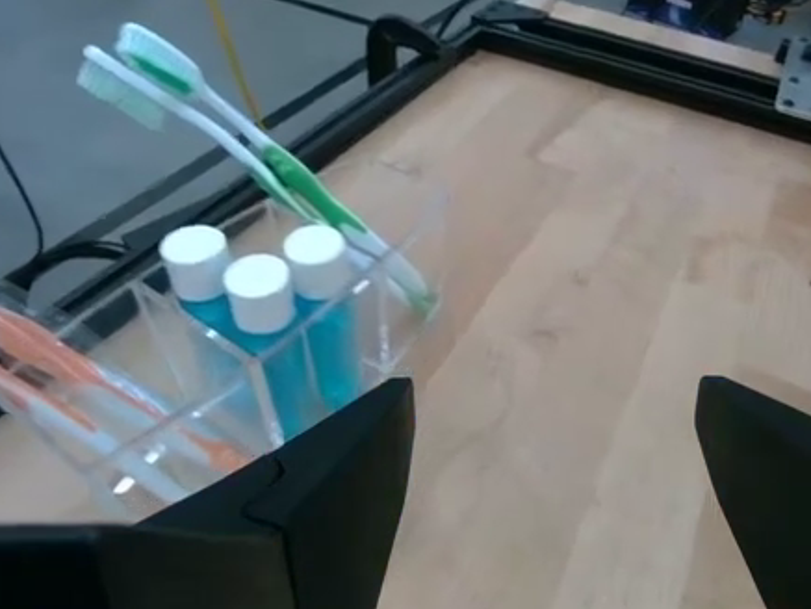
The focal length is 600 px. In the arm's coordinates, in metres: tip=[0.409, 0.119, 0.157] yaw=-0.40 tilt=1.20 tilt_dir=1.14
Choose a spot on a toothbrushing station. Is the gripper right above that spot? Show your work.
Toothbrushing station: pixel (279, 370)
Going straight down, the gripper lands: below the image
Offset right in the image ≈ -0.085 m
Offset up in the image ≈ 0.079 m
Image right, in the arm's axes = (cos(yaw), sin(yaw)) = (cos(-0.40), sin(-0.40)) = (0.921, -0.389)
Image up, in the arm's axes = (-sin(yaw), cos(yaw)) = (0.389, 0.921)
Move = offset right * image right + offset up * image up = -0.085 * (0.921, -0.389) + 0.079 * (0.389, 0.921) = (-0.048, 0.106) m
New position = tip + move = (0.409, 0.119) + (-0.048, 0.106) = (0.361, 0.225) m
Length of the move = sqrt((-0.048)^2 + 0.106^2) = 0.116 m
Lined up (within 0.02 m)? 0.116 >= 0.02, so no
